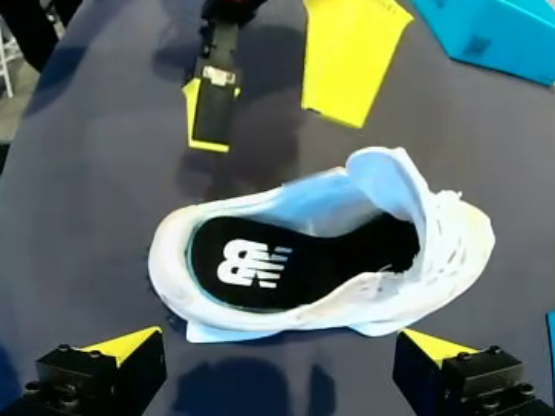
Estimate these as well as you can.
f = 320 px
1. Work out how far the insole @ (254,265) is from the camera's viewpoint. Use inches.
8.0
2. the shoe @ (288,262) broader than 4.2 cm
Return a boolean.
true
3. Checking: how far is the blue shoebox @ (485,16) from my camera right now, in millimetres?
336
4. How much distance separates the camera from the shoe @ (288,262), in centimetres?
22.0
